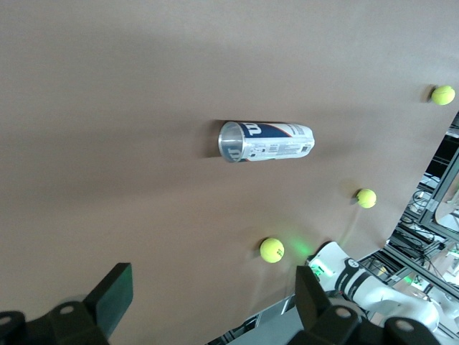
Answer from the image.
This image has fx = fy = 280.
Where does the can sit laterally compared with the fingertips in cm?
right: 3.3 cm
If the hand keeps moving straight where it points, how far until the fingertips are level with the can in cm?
33.7 cm
